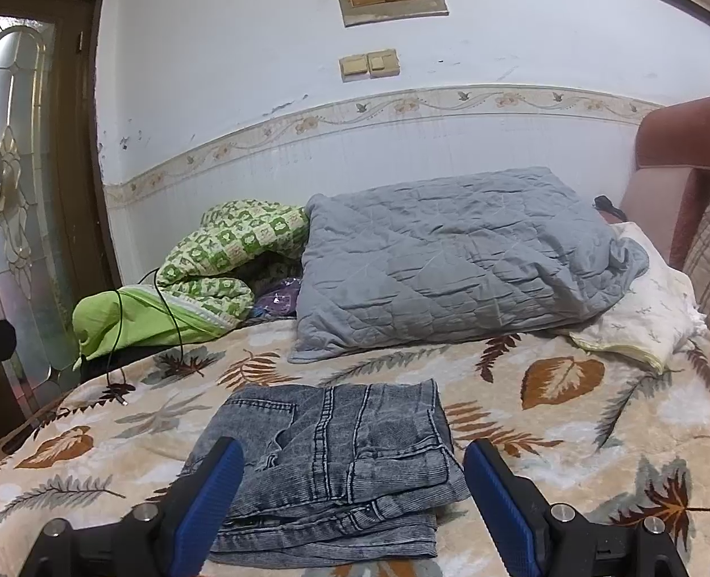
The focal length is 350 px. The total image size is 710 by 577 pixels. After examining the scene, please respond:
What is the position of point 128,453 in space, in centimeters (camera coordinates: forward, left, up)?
(33.0, 28.4, -19.2)

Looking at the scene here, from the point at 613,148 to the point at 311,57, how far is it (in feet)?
3.19

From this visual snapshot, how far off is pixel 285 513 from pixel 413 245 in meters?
0.49

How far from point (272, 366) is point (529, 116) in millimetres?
970

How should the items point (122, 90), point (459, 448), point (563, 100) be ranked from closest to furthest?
point (459, 448) → point (563, 100) → point (122, 90)

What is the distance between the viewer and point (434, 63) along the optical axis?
87.5 centimetres

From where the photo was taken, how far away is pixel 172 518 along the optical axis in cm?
6.3

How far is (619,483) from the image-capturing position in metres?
0.20

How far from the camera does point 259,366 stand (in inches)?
22.82

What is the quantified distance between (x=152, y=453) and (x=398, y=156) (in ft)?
3.05

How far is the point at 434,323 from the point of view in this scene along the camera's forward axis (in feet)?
1.80

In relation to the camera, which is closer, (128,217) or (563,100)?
(563,100)

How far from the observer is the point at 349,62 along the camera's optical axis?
0.92 metres

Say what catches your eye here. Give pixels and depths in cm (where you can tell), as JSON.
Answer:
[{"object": "thin black cable", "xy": [178, 332]}, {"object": "floral border strip", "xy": [401, 110], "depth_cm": 92.7}, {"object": "frosted glass panel", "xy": [15, 173]}, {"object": "grey-blue washed denim pants", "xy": [333, 463]}, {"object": "crumpled green-and-white patterned quilt", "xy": [231, 252], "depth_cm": 73.3}, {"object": "plain lime-green cloth", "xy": [128, 320], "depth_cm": 62.2}]

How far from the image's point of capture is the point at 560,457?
25.9 cm

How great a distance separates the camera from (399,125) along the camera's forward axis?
0.94 meters

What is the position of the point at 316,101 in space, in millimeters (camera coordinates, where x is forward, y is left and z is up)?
(962, 114, 582)

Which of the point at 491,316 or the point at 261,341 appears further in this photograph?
the point at 261,341
